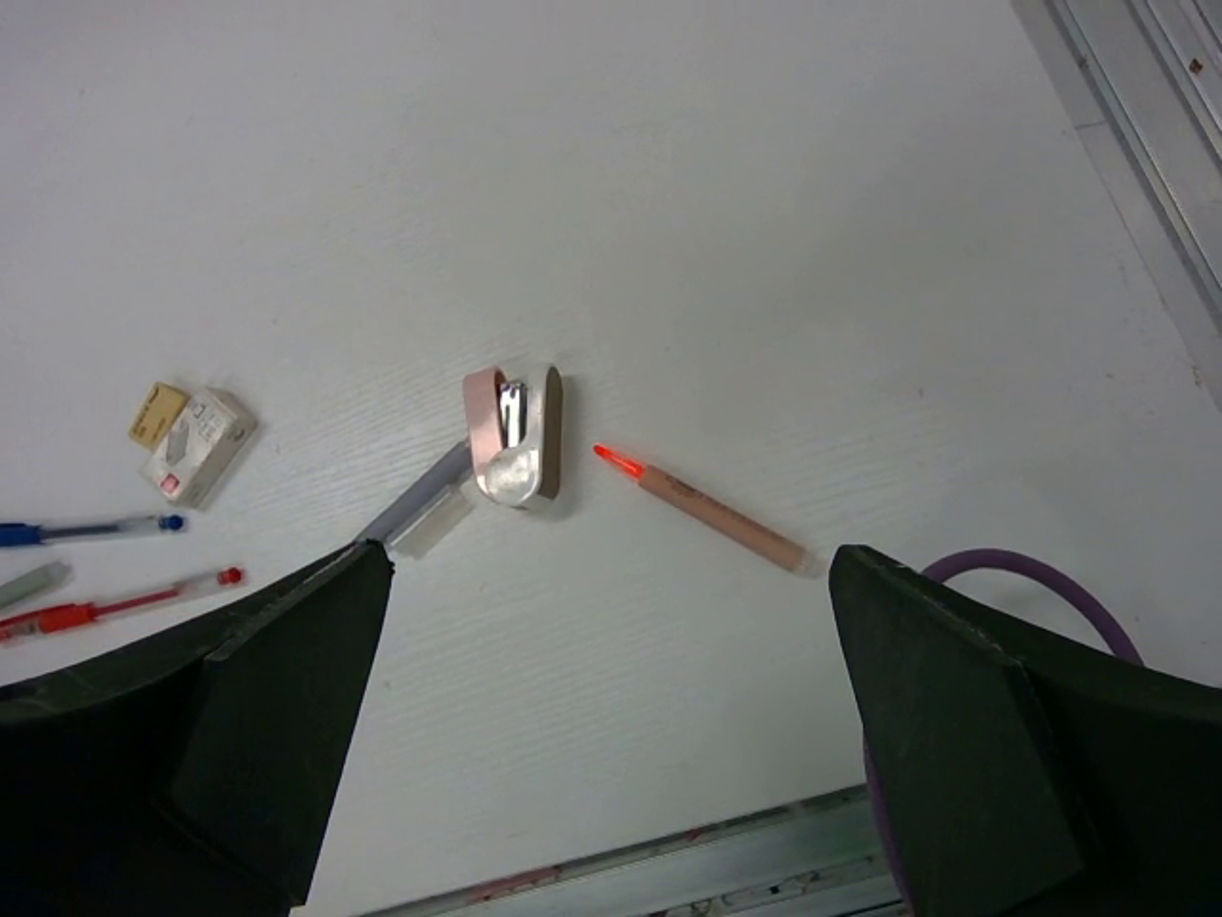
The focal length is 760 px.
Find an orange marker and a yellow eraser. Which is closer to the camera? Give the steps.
Orange marker: at (663, 486), depth: about 32.3 cm
Yellow eraser: at (163, 405), depth: about 38.1 cm
Comparison: 32.3 < 38.1
Closer: orange marker
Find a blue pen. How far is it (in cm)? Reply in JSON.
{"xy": [138, 524], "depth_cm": 38.4}
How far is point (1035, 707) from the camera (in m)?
0.077
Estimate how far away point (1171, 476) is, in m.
0.289
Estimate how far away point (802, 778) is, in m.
0.300
